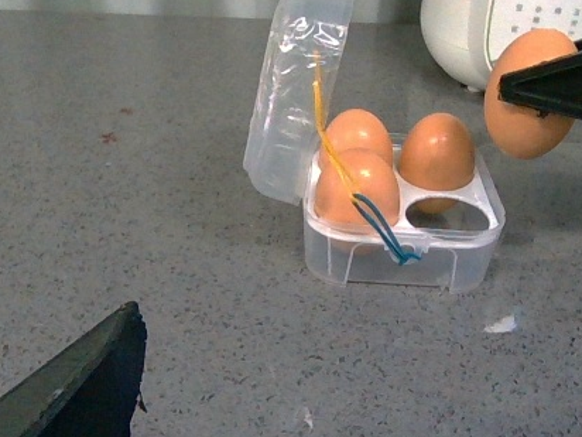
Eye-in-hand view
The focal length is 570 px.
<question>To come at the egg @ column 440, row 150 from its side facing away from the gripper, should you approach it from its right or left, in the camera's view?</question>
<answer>right</answer>
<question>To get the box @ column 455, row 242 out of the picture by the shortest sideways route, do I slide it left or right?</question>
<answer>right</answer>
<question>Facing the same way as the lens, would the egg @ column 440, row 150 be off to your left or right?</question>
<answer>right</answer>
